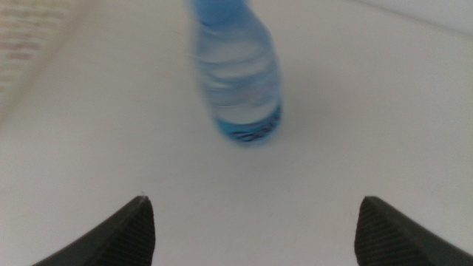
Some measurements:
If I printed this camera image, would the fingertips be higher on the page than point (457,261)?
yes
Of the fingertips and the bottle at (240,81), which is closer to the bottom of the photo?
the fingertips
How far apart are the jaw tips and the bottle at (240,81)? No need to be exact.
0.12 m
